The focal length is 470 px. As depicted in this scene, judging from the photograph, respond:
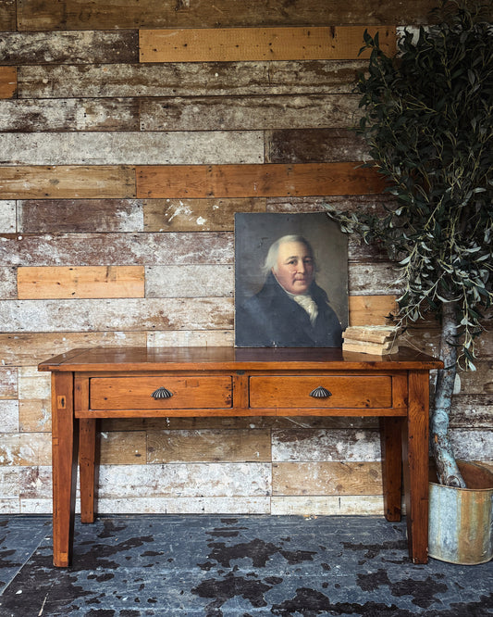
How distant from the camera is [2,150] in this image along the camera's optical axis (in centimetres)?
252

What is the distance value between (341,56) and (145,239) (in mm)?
1434

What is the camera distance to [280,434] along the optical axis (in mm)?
2510

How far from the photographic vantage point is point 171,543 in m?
2.19

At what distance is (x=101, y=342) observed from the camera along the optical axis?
2516 millimetres

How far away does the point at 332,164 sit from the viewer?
2512mm

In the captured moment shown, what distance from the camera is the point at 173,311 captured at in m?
2.52

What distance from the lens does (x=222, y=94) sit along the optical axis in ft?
8.23

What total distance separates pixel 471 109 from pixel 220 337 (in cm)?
163

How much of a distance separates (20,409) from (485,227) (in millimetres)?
2526

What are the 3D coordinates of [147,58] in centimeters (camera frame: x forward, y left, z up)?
(250, 53, 133)

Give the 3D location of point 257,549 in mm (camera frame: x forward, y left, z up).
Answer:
(2125, -50, -1094)

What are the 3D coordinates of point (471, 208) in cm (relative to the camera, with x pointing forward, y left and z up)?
(224, -108, 48)

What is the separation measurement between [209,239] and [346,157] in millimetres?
855

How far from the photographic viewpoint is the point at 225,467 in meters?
2.50

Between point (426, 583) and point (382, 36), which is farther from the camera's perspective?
point (382, 36)

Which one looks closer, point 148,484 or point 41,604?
point 41,604

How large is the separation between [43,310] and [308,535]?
178cm

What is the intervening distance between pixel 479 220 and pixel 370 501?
5.00 ft

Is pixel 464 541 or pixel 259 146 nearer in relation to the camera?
pixel 464 541

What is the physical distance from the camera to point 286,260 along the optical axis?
2514mm
